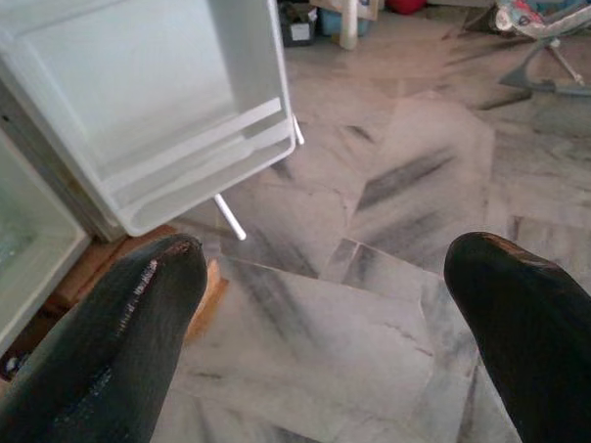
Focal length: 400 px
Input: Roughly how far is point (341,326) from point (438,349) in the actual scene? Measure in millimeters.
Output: Estimated: 199 millimeters.
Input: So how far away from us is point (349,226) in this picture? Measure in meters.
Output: Looks like 1.037 meters.
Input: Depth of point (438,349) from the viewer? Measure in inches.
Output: It's 32.2 inches away.
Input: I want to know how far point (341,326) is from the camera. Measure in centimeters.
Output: About 86.7 centimeters from the camera.
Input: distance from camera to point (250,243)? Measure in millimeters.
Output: Approximately 1029 millimeters.
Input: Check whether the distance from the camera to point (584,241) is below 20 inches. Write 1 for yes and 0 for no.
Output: 0
